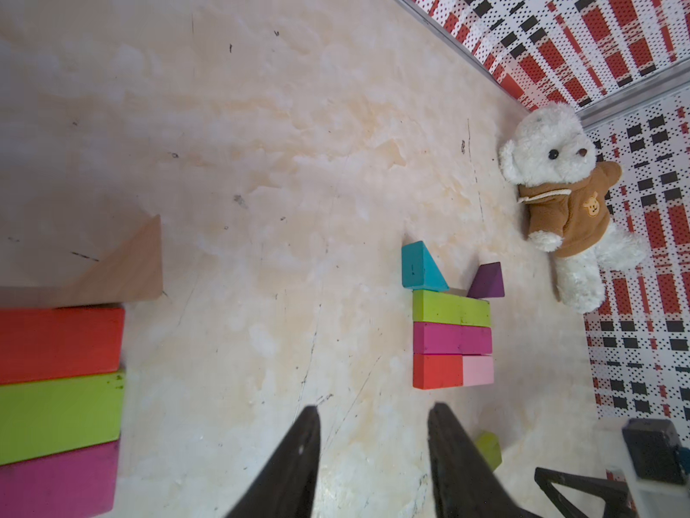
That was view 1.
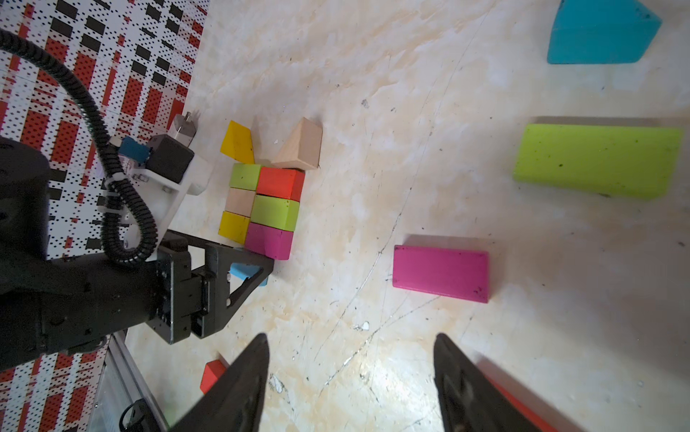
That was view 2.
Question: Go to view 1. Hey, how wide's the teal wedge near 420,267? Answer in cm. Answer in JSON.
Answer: {"estimate_cm": 3.6}

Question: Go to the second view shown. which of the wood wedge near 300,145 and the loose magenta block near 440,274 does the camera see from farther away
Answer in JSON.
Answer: {"estimate": "wood wedge"}

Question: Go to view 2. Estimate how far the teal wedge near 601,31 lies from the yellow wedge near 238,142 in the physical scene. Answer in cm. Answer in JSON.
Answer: {"estimate_cm": 32.6}

